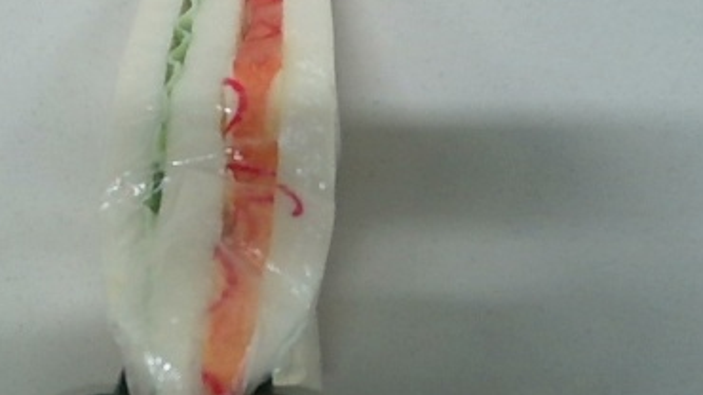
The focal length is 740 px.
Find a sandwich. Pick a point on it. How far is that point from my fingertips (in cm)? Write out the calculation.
Where the fingertips would meet: at (208, 354), depth ≈ 16.3 cm
Sandwich: at (221, 183), depth ≈ 14.5 cm
Forward = object depth − fingertip depth = 14.5 − 16.3 = -1.8 cm
Right of the fingertips ≈ 0.4 cm
Down from the fingertips ≈ -4.0 cm
Total distance = √(forward² + right² + down²) = √((-1.8)² + 0.4² + (-4.0)²) = 4.4 cm
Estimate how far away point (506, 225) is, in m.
0.216
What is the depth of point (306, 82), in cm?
15.8
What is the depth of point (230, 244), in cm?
13.6
